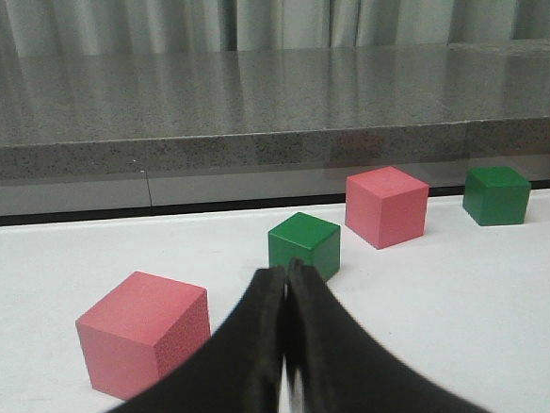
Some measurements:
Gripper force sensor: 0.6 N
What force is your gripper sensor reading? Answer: 0.6 N
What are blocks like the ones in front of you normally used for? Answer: They are normally used for stacking and building.
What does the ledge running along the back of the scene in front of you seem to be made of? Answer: It looks like polished speckled stone, such as granite.
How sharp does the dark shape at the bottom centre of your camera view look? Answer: Blurry and out of focus.
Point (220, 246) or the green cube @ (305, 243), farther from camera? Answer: point (220, 246)
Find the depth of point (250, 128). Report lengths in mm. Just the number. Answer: 520
